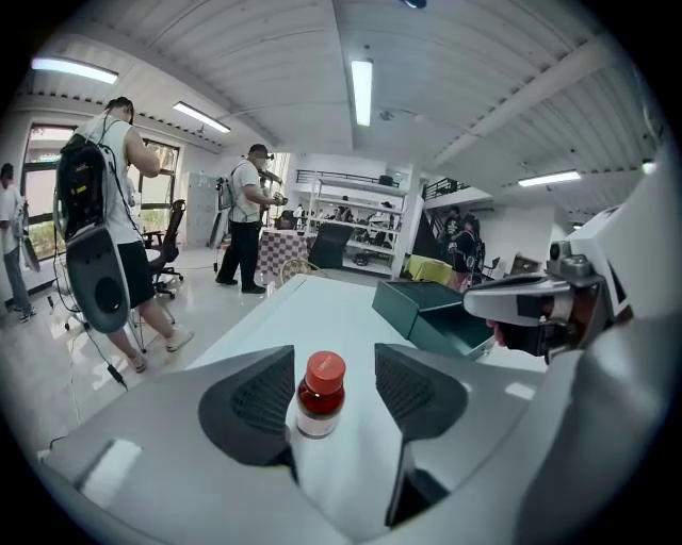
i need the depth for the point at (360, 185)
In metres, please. 3.16
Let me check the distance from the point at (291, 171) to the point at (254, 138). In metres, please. 3.01
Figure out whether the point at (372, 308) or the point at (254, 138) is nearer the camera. point at (372, 308)
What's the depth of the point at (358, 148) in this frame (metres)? 3.23
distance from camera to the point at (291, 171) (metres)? 5.95
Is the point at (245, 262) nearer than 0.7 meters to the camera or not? No
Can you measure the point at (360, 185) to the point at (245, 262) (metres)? 2.70
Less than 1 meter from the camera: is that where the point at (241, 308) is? No
